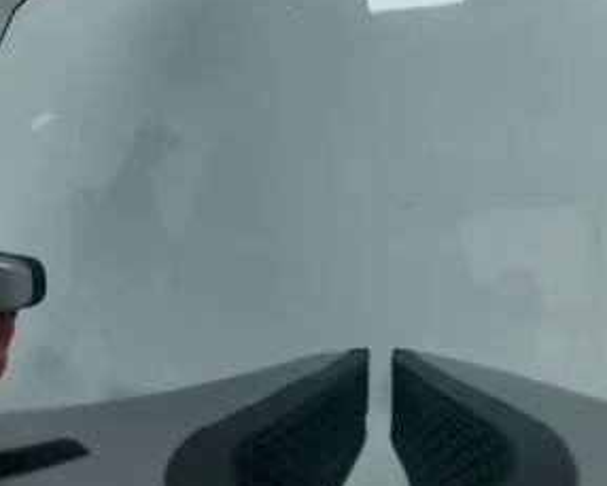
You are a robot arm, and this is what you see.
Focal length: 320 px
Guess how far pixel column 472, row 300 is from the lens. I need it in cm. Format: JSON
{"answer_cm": 15.2}
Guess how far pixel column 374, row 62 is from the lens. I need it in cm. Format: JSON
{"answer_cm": 18.0}
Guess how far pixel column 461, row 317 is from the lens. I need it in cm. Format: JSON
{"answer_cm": 15.4}
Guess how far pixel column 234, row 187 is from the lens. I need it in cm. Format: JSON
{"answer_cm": 21.7}
